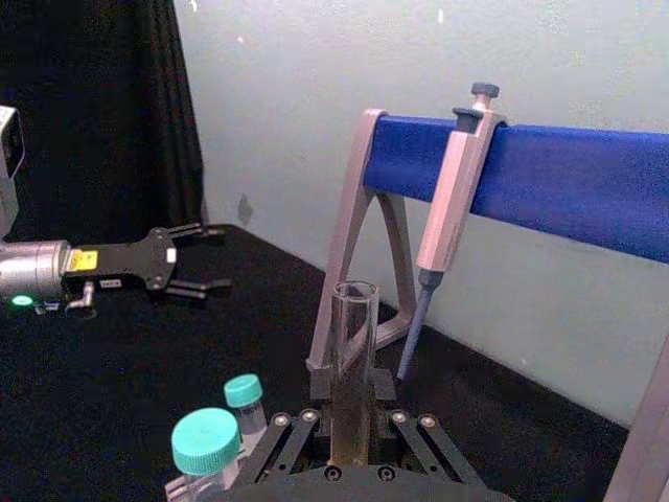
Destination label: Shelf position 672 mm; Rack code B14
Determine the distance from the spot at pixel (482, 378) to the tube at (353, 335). ~13.8 inches.
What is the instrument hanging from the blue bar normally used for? It is normally used to measure and transfer small volumes of liquid.
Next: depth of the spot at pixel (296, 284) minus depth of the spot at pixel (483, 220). ~8.1 inches.
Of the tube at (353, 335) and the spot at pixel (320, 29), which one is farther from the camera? The spot at pixel (320, 29).
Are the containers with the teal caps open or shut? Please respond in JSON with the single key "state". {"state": "shut"}
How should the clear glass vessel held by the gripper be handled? Gently, without squeezing too hard.
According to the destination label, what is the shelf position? 672 mm
